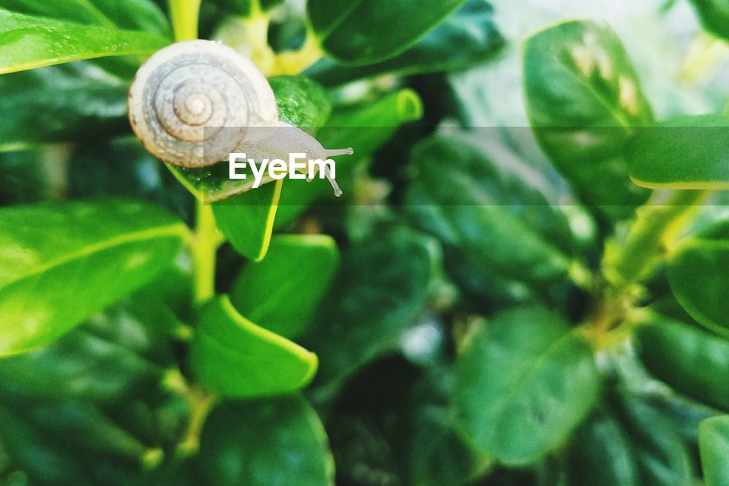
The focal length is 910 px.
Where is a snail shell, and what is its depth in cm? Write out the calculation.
Position in the image: (199, 102)
Opposite edges: (129, 112), (273, 93)
Apparent span = sqrt((273 - 129)**2 + (112 - 93)**2) = 145 px
Actual span ~ 1.4 cm
Depth = focal length * actual span / apparent span = 910 * 1.4 / 145 = 8.8 cm
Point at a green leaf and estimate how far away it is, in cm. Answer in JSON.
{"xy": [37, 272], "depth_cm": 9.2}
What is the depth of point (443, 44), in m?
0.115
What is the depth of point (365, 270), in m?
0.120
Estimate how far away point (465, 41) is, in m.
0.115
